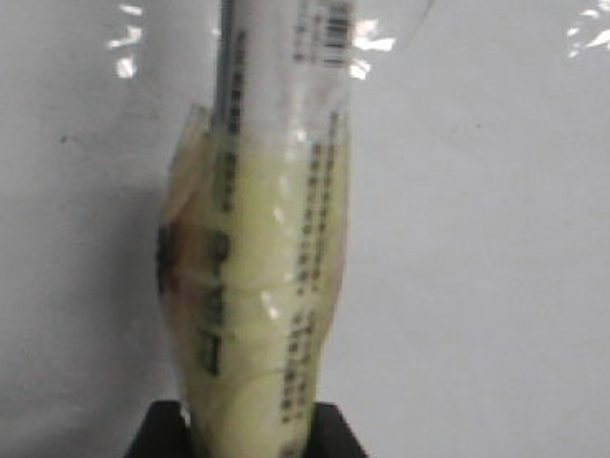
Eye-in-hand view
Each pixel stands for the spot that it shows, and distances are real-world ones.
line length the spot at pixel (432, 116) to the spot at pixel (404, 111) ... 0.7 centimetres.
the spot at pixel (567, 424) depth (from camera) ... 20.3 centimetres.
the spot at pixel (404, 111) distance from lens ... 19.1 centimetres.
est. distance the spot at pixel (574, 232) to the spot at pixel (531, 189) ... 1.6 centimetres.
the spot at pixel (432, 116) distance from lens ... 19.4 centimetres.
